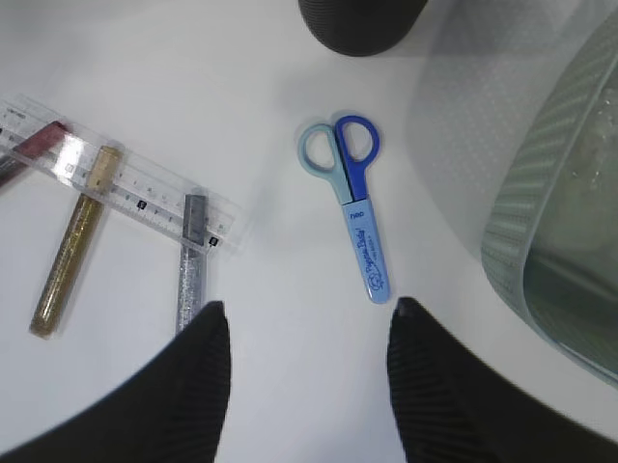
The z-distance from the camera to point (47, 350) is 316 mm.
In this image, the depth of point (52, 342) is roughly 315 mm.
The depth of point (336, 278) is 311 mm.
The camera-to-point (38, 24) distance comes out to 308 mm.
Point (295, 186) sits 309 mm from the camera.
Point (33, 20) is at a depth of 308 mm.
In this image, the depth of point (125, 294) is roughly 314 mm.
